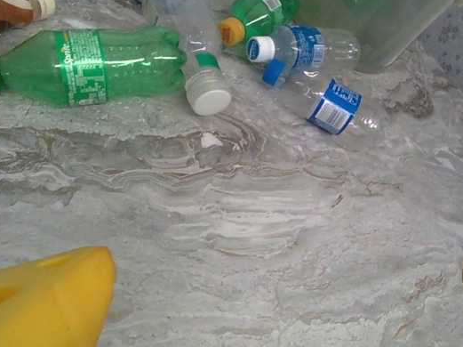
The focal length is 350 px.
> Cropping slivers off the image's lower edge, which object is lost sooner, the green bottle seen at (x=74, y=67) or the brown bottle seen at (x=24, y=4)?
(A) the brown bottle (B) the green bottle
B
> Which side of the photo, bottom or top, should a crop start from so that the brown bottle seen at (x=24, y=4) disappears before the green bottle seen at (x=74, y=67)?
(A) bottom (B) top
B
